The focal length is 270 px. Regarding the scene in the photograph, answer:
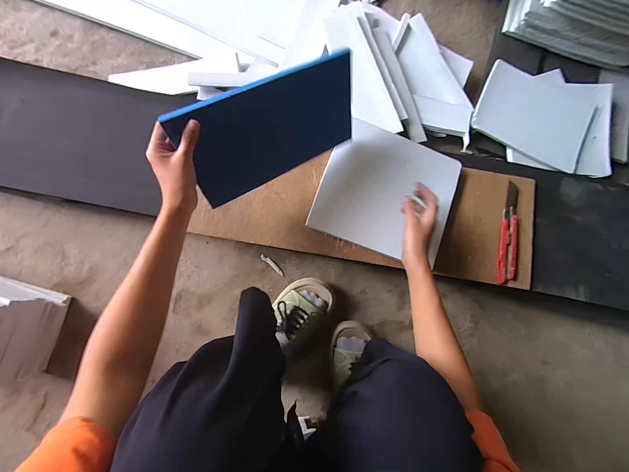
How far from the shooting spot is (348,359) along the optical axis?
0.528 m

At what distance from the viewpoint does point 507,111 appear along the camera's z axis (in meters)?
0.592

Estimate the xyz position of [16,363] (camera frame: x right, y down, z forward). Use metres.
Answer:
(-0.549, 0.234, 0.494)

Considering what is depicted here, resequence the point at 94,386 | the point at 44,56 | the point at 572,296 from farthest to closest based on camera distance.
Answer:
the point at 44,56, the point at 572,296, the point at 94,386

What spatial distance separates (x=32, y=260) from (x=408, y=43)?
0.950 meters

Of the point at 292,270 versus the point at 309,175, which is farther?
the point at 292,270

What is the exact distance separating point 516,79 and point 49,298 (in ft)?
3.511

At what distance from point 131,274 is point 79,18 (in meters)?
0.681

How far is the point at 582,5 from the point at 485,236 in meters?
0.500

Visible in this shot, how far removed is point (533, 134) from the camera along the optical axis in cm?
59.0

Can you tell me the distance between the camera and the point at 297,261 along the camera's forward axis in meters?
0.607

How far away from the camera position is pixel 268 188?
52.7cm

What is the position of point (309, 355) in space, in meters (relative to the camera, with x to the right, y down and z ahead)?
(-0.011, 0.274, 0.615)

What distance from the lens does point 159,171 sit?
34.4cm

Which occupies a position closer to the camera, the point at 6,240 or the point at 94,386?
the point at 94,386

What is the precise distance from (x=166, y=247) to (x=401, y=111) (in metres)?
0.506

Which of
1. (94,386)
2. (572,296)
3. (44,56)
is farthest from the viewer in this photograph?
(44,56)

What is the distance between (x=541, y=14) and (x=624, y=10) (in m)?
0.137

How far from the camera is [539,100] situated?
1.933 feet

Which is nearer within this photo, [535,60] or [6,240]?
[6,240]

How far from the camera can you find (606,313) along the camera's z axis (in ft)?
2.936

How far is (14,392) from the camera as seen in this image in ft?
1.788

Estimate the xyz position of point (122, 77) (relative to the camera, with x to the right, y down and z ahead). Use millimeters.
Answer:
(-418, -346, 584)
